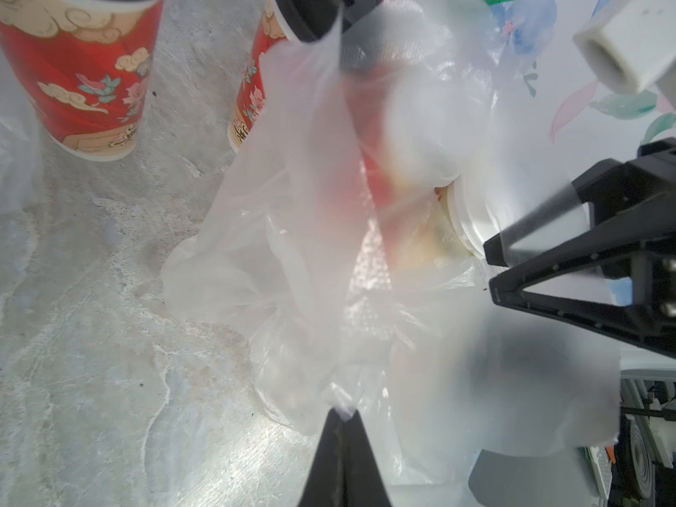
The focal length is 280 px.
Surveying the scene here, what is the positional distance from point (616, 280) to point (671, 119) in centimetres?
58.1

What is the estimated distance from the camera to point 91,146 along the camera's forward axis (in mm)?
225

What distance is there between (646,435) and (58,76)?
1606 mm

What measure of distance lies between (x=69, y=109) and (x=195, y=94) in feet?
0.46

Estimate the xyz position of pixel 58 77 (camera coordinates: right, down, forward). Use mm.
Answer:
(-150, -89, 160)

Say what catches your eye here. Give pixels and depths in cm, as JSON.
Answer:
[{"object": "black-lidded milk tea cup", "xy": [80, 80], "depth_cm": 16.2}]

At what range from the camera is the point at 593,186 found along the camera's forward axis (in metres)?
0.15

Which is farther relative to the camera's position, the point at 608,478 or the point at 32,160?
the point at 608,478

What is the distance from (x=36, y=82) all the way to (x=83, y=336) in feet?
0.51

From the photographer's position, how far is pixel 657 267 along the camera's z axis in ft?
0.36

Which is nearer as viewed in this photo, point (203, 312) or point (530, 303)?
point (530, 303)

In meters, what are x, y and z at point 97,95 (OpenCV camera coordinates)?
(-0.143, -0.088, 0.176)

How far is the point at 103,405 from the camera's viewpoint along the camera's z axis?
0.21 m

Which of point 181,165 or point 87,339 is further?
point 181,165

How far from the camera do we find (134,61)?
0.17m

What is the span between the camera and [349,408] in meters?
0.09

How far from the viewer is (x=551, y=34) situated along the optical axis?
0.53m

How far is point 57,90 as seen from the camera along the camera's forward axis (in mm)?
170
